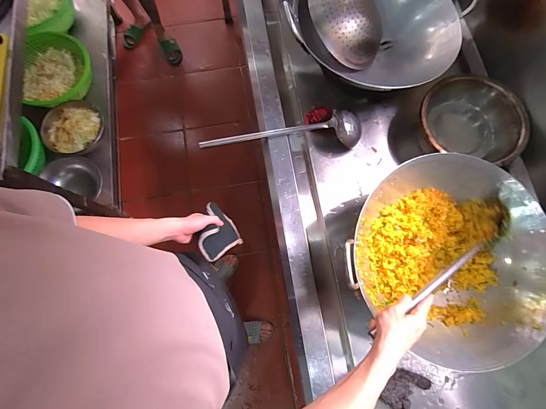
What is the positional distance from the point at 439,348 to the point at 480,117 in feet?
2.141

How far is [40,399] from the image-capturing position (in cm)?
19.6

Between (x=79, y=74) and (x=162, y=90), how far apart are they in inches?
18.16

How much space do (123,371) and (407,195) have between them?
0.733m

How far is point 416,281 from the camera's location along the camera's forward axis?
2.323ft

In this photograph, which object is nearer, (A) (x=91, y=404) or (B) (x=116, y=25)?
(A) (x=91, y=404)

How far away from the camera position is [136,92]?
1766mm

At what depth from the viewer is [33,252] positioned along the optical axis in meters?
0.261

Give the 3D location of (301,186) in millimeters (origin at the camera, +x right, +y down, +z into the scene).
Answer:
(95, -60, 923)

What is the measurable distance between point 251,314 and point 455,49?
1505mm

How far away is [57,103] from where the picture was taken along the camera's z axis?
138.8cm

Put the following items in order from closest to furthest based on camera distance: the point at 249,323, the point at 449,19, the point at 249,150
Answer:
1. the point at 449,19
2. the point at 249,323
3. the point at 249,150

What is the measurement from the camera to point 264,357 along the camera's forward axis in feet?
5.024

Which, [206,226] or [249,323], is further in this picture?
[249,323]

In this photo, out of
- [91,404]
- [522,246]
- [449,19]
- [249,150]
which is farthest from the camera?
[249,150]

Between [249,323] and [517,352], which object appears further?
[249,323]

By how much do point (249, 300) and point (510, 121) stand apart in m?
1.430

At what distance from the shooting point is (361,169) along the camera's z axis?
2.893 ft

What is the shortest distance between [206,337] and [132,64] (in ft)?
6.165

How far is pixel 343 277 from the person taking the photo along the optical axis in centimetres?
80.1

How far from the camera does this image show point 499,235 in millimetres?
671

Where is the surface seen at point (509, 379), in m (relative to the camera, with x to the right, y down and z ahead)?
(0.625, 0.462, 0.740)

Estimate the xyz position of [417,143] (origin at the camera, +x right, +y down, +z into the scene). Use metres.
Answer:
(0.491, -0.206, 0.952)
